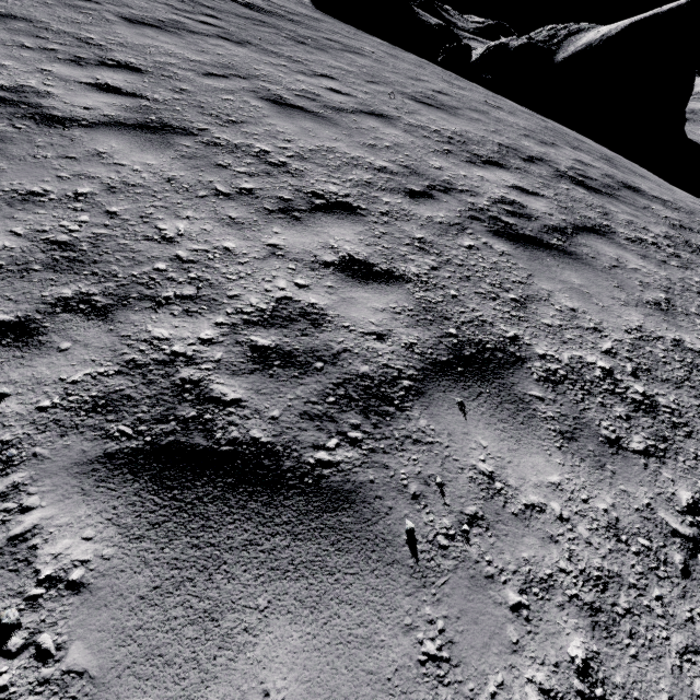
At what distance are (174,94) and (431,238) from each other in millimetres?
3996

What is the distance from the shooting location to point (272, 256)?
2750 mm

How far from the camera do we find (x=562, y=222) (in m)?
4.89

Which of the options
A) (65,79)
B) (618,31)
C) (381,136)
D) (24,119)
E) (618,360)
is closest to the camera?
(618,360)

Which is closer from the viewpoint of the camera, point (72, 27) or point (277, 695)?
point (277, 695)

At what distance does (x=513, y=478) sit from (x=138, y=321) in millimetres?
2280

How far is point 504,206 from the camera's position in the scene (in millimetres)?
4742

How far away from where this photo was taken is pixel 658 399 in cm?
268

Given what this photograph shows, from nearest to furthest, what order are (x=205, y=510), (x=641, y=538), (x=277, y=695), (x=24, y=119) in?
(x=277, y=695) < (x=205, y=510) < (x=641, y=538) < (x=24, y=119)

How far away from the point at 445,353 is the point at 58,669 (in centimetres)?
229

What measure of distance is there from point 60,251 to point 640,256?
6341 millimetres

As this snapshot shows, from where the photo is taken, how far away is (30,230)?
2.30 metres

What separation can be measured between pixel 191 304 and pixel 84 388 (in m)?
0.76

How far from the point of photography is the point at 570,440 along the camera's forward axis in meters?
2.19

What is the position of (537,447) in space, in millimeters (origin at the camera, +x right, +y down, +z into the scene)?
(1117, 583, 2084)

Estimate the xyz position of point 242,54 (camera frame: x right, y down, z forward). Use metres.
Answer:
(-2.15, -5.89, 6.97)

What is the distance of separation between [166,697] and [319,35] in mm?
14344

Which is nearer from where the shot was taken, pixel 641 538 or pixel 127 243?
pixel 641 538

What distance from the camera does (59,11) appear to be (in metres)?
5.96

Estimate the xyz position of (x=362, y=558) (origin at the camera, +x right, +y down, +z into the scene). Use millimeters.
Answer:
(53, 871, 1463)

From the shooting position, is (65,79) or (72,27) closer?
(65,79)

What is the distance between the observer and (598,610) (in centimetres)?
155

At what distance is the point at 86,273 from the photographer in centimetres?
216
